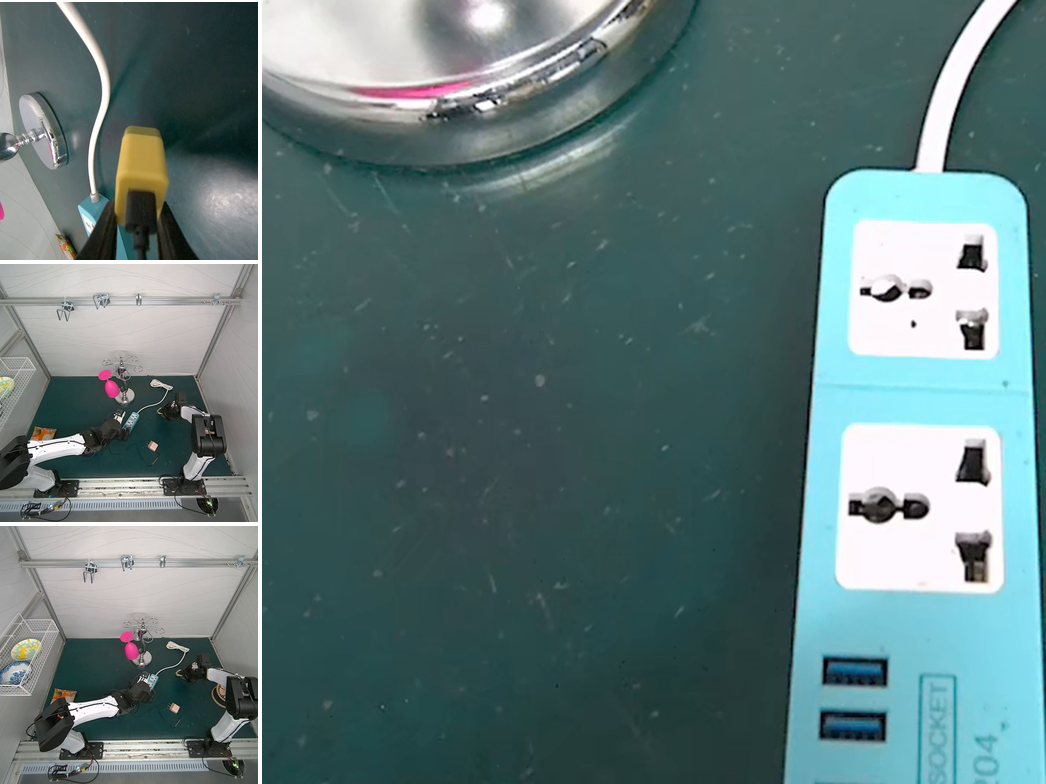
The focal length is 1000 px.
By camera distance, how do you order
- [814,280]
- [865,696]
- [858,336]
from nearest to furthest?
[865,696], [858,336], [814,280]

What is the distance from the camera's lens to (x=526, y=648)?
0.767 feet

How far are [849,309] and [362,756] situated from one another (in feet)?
0.44

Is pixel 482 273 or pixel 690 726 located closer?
pixel 690 726

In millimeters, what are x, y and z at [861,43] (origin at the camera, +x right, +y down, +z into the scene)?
(62, -96, 284)

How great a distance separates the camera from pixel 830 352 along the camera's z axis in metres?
0.21

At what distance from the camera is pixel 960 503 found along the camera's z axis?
19.4 centimetres

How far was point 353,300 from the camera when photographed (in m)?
0.28

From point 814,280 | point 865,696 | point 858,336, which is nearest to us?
point 865,696

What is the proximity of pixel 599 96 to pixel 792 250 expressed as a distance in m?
0.07

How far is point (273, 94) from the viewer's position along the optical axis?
29.6 cm

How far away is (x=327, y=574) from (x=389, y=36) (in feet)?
0.43

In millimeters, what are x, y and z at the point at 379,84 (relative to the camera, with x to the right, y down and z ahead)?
(-66, -75, 282)

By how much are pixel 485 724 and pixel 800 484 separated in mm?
82

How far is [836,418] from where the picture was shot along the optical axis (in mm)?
208

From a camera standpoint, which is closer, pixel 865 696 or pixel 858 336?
pixel 865 696

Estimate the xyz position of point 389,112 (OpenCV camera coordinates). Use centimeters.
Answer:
(-6.5, -6.9, 28.5)

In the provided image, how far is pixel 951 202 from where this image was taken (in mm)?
221

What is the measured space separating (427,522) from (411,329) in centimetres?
5.0

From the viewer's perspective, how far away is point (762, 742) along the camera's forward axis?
21.4 centimetres

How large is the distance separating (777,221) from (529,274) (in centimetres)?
6.6

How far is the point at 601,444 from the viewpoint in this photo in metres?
0.25

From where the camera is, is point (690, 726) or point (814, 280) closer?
point (690, 726)
